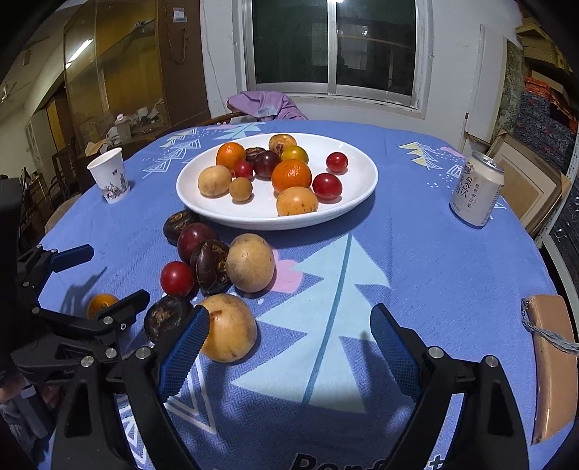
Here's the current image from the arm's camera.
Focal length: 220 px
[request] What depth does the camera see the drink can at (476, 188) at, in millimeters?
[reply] 196 mm
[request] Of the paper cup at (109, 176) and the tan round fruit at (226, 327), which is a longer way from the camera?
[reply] the paper cup
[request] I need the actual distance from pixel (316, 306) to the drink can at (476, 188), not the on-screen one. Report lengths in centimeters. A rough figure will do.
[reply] 24 cm
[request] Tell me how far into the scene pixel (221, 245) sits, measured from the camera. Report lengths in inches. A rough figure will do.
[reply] 7 in
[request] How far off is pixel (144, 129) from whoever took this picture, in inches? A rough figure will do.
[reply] 39 in
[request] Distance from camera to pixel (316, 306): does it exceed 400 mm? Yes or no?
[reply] no
